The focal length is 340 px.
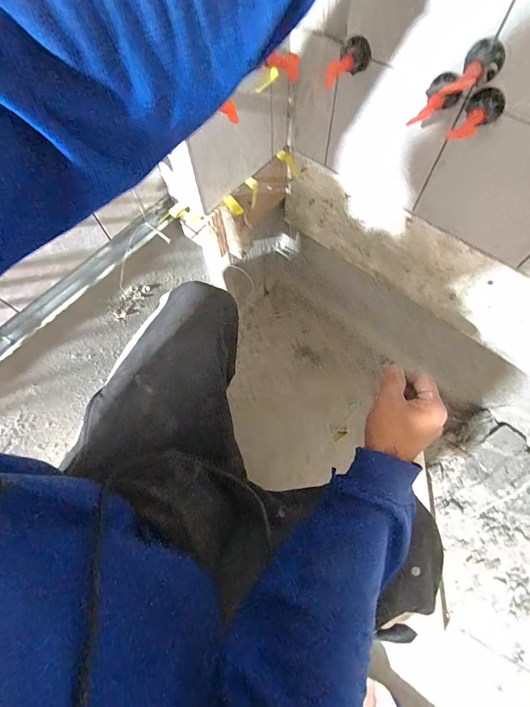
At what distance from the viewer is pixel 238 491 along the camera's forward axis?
455 mm

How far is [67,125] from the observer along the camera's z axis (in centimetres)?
17.8

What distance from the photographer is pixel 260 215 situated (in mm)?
605

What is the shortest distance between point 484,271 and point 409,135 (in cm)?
20.7

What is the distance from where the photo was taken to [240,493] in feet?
1.49

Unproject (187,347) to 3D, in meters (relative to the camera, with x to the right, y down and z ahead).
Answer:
(-0.111, -0.008, 0.484)

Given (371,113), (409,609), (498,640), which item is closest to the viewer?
(409,609)

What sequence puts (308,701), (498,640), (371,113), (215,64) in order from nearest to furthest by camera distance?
(215,64)
(308,701)
(371,113)
(498,640)

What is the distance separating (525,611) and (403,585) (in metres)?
0.48

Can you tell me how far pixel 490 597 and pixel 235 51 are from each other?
86.2cm

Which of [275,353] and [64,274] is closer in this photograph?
[64,274]

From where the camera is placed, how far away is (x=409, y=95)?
369mm

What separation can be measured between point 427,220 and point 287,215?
29.1 cm

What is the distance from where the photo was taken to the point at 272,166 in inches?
21.49

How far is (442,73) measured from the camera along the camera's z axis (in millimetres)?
332

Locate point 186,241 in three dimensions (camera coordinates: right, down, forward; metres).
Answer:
(-0.150, -0.212, 0.639)

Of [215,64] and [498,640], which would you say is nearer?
[215,64]

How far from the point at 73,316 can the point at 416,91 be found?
0.55 m

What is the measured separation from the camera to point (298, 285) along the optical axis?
0.81 m

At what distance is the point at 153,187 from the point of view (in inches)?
18.98

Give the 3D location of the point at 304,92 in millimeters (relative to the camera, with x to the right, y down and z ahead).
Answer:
(54, -361, 465)

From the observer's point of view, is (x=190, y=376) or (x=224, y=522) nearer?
(x=224, y=522)

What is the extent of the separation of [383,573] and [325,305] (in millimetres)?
602
